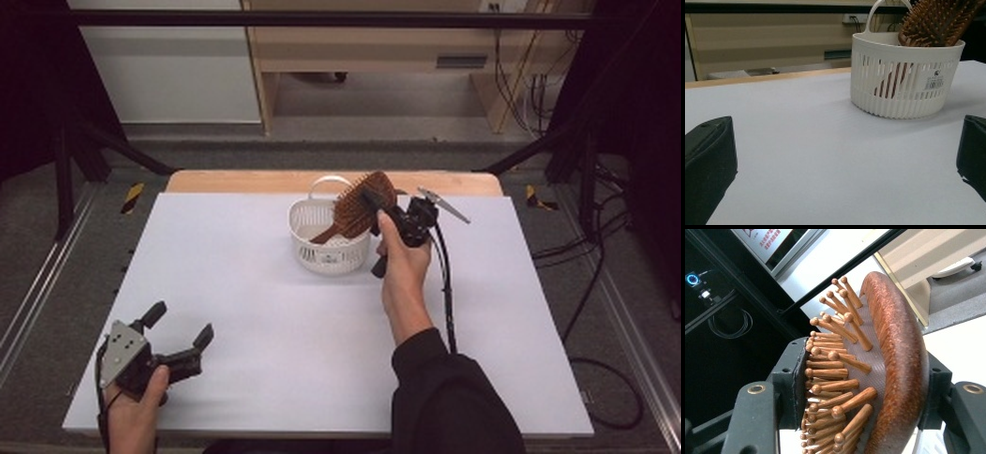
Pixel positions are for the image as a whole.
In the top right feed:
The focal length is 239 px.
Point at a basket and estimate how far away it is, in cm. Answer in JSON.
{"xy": [906, 78], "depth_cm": 30.1}
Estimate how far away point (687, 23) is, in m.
1.22
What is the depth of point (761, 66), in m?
1.49
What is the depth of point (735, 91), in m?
0.40
